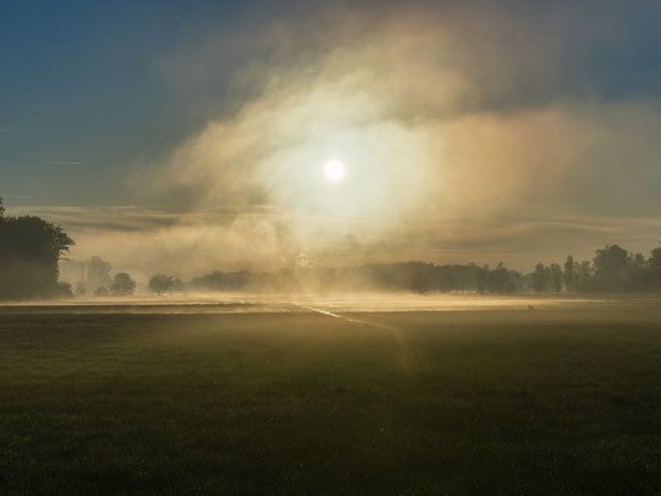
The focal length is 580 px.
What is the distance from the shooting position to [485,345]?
42.9 metres

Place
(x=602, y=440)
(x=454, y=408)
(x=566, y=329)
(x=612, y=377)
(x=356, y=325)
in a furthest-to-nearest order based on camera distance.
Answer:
(x=356, y=325)
(x=566, y=329)
(x=612, y=377)
(x=454, y=408)
(x=602, y=440)

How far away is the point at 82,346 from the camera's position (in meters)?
47.2

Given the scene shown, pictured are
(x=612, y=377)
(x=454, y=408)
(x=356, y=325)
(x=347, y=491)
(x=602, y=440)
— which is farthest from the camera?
(x=356, y=325)

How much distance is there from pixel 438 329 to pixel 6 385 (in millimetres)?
41887

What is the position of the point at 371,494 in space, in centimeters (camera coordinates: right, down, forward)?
(103, 614, 1453)

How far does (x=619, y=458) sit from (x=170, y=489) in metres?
12.6

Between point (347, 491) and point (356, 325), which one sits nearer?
point (347, 491)

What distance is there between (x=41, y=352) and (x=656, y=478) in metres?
40.4

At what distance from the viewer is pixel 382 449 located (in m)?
18.1

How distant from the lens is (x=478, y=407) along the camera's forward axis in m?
23.4

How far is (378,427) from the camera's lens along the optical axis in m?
20.6

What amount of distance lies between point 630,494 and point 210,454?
37.9ft

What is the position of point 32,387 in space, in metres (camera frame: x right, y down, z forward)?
(-14.03, 6.60, 28.27)

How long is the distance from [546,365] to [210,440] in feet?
71.2

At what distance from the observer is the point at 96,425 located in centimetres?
2107

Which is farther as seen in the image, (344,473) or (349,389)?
(349,389)

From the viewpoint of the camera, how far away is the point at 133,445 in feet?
60.8

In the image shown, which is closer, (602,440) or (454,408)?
(602,440)

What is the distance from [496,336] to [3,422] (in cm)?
3802

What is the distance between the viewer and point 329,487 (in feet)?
49.0

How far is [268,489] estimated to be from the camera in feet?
48.8

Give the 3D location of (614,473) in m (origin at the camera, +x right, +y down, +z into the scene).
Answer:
(7.80, 6.18, 15.72)
